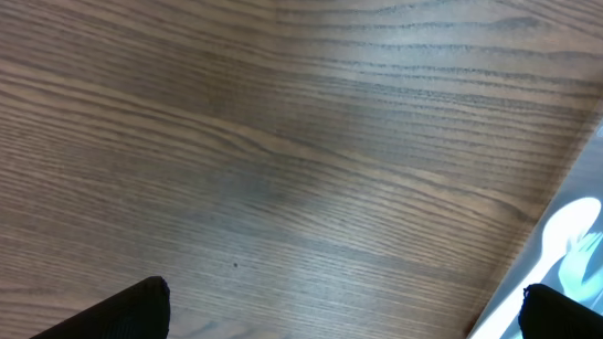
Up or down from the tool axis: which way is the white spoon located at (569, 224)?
Shift down.
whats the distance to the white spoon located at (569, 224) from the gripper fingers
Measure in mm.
Something like 242 millimetres.
